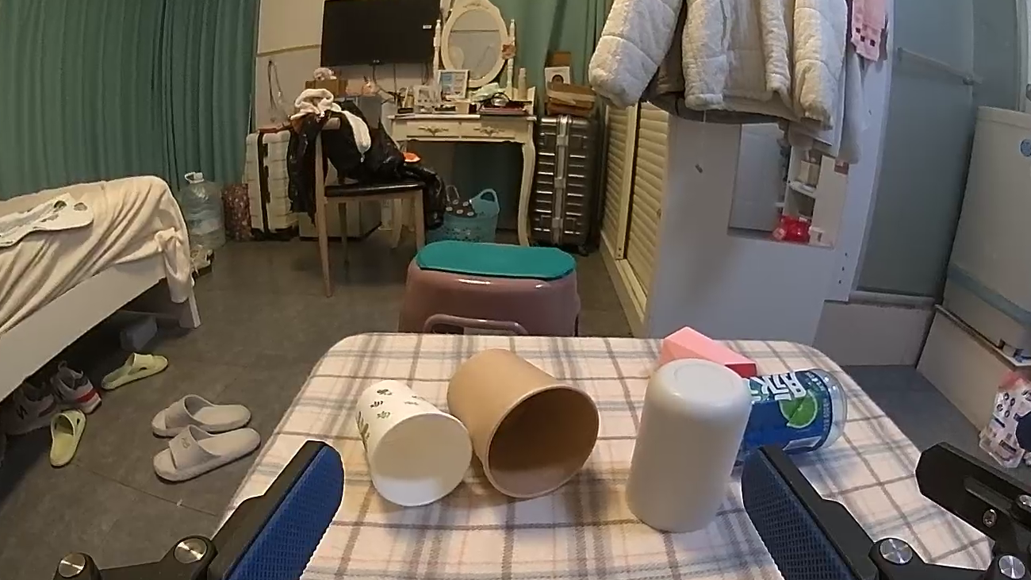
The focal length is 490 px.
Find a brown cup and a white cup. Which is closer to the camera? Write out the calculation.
Brown cup: at (534, 429), depth: about 37.7 cm
White cup: at (415, 443), depth: about 30.0 cm
Compare the depths: 30.0 < 37.7
Answer: white cup
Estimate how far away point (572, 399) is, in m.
0.34
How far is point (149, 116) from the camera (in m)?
2.57
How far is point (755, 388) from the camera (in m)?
0.35
